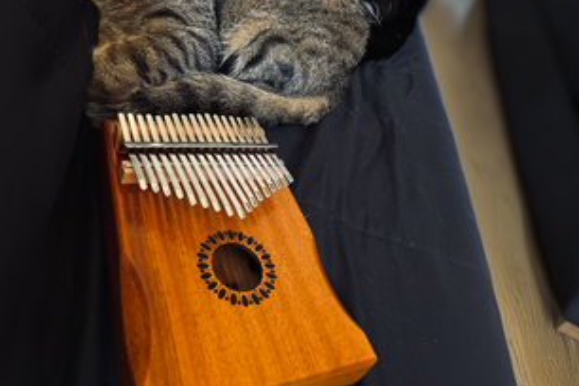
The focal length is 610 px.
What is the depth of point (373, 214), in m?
0.492
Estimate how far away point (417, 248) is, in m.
0.484
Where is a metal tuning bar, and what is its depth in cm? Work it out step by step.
Position in the image: (201, 159)
Endpoints: (118, 142), (292, 178)
Apparent span = √((292 - 118)² + (178 - 142)²) = 178 px
Physical span ≈ 11.5 cm
Distance from the camera = focal length · physical span / apparent span = 610 · 11.5 / 178 = 39.4 cm
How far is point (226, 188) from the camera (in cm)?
39.4
